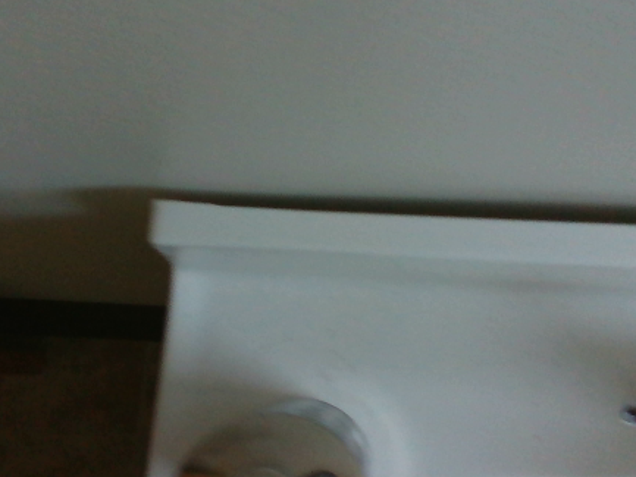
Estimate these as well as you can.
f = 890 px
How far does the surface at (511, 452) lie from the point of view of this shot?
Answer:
0.418 meters
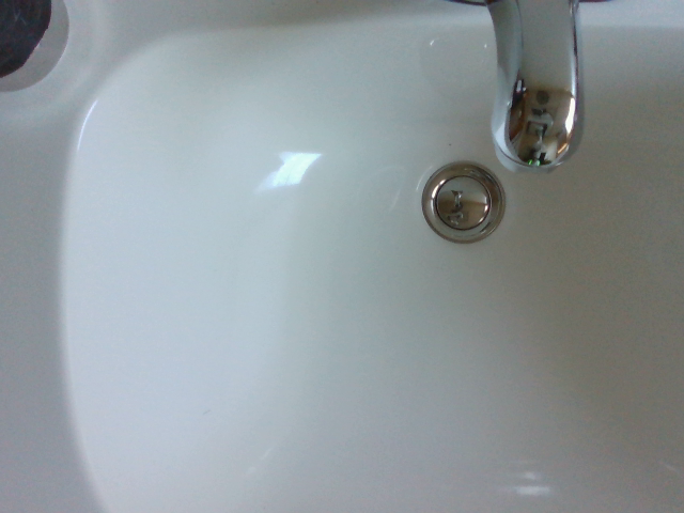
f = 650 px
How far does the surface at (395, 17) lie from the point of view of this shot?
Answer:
0.294 meters
